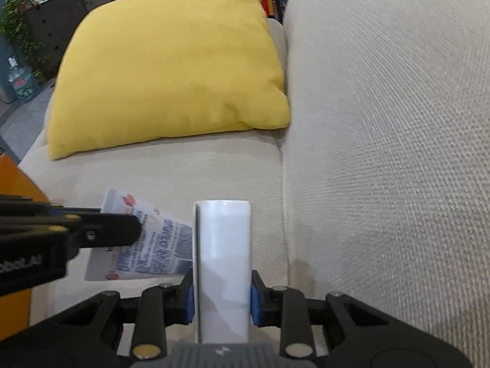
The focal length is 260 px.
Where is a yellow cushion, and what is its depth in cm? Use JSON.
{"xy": [173, 68], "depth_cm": 30.2}
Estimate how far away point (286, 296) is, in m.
0.092
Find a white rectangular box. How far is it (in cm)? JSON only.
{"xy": [222, 258], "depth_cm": 11.1}
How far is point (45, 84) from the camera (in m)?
2.074
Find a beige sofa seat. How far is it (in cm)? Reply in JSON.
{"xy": [193, 174], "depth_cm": 30.9}
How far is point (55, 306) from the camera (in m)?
0.233
